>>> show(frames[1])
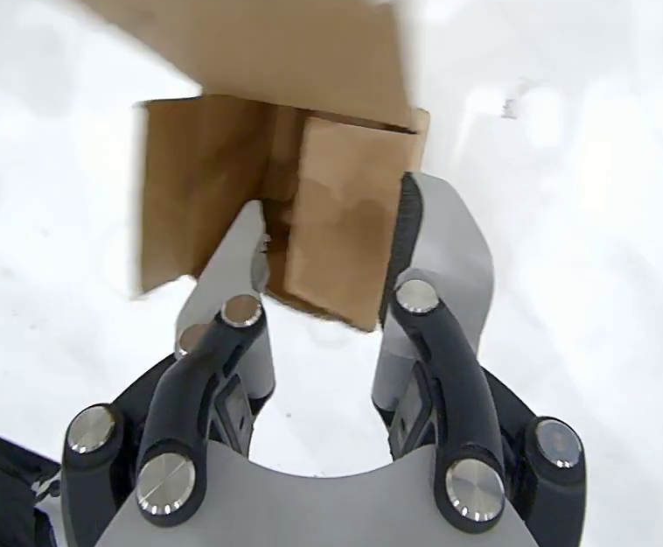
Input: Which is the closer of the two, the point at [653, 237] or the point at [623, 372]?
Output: The point at [653, 237].
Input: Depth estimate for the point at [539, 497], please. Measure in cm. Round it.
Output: 7 centimeters.
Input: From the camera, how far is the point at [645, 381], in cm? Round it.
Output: 23 centimeters.
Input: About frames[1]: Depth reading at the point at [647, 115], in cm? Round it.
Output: 17 centimeters.
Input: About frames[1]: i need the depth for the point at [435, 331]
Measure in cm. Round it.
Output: 9 centimeters.
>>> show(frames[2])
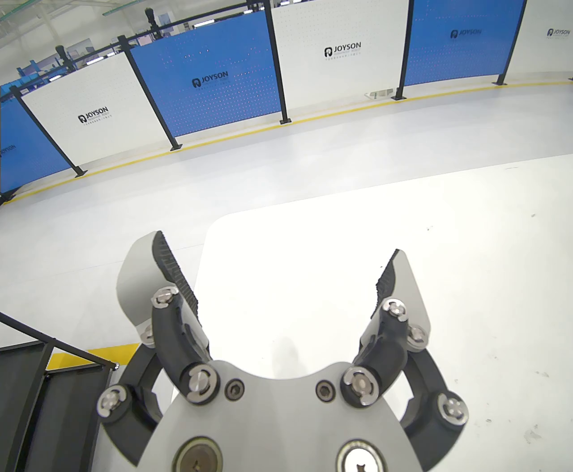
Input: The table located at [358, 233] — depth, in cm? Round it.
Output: 36 centimeters.
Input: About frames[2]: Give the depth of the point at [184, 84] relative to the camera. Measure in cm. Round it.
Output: 203 centimeters.
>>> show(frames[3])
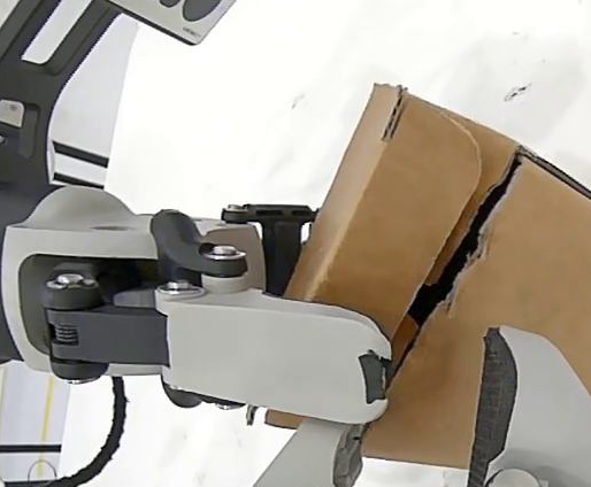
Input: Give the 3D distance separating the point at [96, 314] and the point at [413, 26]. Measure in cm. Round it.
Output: 24 centimeters.
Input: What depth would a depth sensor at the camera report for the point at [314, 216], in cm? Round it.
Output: 21 centimeters.
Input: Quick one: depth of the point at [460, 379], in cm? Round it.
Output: 14 centimeters.
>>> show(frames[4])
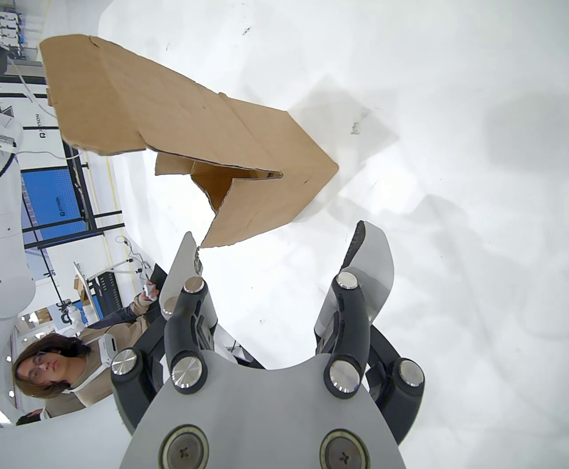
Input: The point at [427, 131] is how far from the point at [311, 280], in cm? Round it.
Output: 17 centimeters.
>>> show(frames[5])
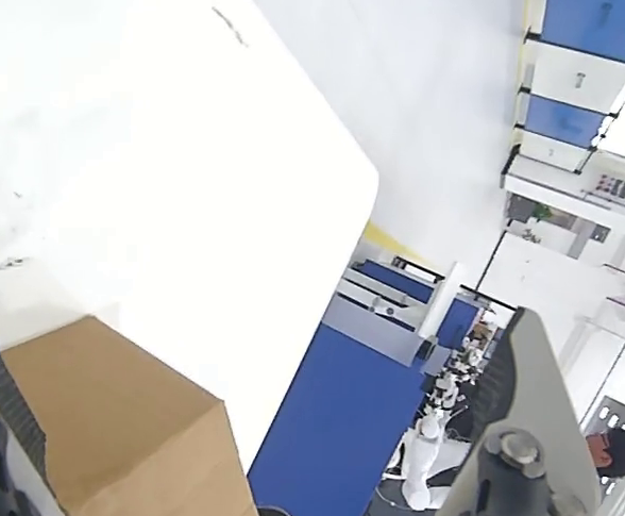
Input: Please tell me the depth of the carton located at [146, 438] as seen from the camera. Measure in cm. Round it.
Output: 17 centimeters.
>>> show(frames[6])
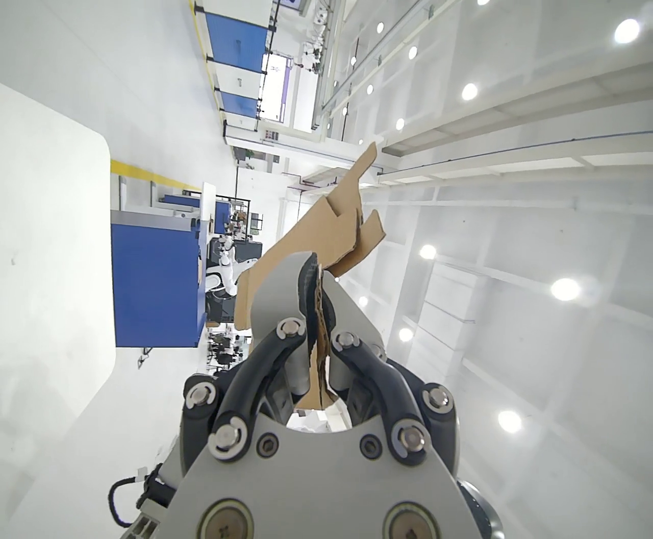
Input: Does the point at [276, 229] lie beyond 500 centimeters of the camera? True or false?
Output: True.
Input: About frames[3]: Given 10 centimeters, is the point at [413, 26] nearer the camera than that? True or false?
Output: False.
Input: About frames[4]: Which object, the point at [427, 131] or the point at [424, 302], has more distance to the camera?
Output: The point at [424, 302].
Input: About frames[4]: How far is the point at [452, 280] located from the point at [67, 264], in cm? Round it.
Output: 437 centimeters.
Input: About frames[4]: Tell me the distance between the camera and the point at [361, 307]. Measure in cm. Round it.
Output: 8 centimeters.
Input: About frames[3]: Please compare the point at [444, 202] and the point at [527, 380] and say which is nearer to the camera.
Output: The point at [527, 380].
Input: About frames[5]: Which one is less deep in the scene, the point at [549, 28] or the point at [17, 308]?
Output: The point at [17, 308].
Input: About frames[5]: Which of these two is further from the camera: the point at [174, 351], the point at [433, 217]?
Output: The point at [433, 217].
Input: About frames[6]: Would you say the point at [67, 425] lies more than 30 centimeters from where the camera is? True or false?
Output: True.
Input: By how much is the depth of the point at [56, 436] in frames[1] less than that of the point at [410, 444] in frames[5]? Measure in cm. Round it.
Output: 194 centimeters.
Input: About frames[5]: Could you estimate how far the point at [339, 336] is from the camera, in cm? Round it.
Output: 113 centimeters.
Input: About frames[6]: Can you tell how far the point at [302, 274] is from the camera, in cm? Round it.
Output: 11 centimeters.
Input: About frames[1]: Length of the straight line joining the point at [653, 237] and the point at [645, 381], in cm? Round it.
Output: 8 centimeters.
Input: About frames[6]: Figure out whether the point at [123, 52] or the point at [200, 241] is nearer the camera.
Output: The point at [200, 241].
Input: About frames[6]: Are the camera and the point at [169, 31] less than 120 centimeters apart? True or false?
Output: False.
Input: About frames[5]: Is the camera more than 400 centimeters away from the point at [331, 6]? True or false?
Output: False.
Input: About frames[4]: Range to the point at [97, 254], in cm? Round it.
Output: 342 centimeters.
